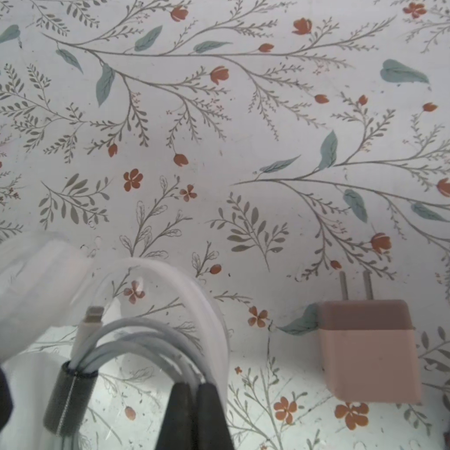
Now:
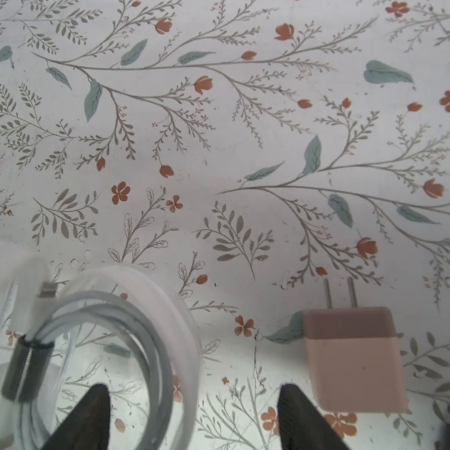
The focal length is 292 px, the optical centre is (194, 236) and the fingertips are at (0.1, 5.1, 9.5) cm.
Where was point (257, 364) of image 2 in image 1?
[270, 355]
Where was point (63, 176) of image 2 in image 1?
[73, 161]
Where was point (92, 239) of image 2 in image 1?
[102, 225]
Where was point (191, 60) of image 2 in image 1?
[207, 49]
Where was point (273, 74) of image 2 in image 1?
[290, 68]
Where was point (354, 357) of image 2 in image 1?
[371, 348]
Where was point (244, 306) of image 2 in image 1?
[258, 297]
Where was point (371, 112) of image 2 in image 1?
[387, 110]
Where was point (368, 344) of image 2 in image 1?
[385, 335]
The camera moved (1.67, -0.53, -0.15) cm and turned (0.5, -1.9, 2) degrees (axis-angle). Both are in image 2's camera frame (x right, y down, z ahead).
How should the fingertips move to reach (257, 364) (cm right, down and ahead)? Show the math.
In image 1: (270, 355)
Lens distortion: small
Corrected for the turn = (270, 355) rotated by (-0.5, 1.9, -2) degrees = (285, 356)
Parallax in x = 285 − 257 = 28 px
Pixels from centre = 285 − 194 = 91 px
Depth = (focal length × move right − pixels from centre × move ahead) ÷ parallax = (292 × 1.67 − 91 × (-0.15)) ÷ 28 = (487.64 − (-13.65)) ÷ 28 = 501.29 ÷ 28 = 17.9 cm
Right of the camera ≈ 3.9 cm
Down from the camera ≈ 7.3 cm
From the fingertips = (right, down, depth) − fingertips = (3.9, 7.3, 17.9) − (0.1, 5.1, 9.5) = (3.8, 2.2, 8.4) cm
Between the fingers? no
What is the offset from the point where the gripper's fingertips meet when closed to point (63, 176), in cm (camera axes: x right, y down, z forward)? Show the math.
In image 1: (73, 161)
Lens distortion: small
Corrected for the turn = (73, 161) rotated by (-0.5, 1.9, -2) degrees = (82, 169)
Parallax in x = 82 − 63 = 19 px
Pixels from centre = 82 − 194 = -112 px
Depth = (focal length × move right − pixels from centre × move ahead) ÷ parallax = (292 × 1.67 − (-112) × (-0.15)) ÷ 19 = (487.64 − 16.8) ÷ 19 = 470.84 ÷ 19 = 24.8 cm
Right of the camera ≈ -11.1 cm
Down from the camera ≈ -4.7 cm
From the fingertips = (right, down, depth) − fingertips = (-11.1, -4.7, 24.8) − (0.1, 5.1, 9.5) = (-11.2, -9.8, 15.3) cm
Between the fingers? no
